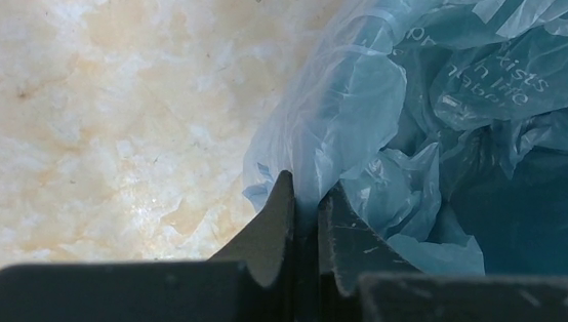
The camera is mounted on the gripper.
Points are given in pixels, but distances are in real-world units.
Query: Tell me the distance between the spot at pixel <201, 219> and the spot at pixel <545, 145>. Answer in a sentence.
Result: From the spot at pixel <201, 219> to the spot at pixel <545, 145> it is 28.2 cm.
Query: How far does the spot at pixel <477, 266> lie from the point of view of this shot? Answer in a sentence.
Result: The spot at pixel <477, 266> lies at roughly 21.7 cm from the camera.
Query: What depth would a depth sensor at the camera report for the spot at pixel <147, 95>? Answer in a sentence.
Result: The spot at pixel <147, 95> sits 38.4 cm from the camera.
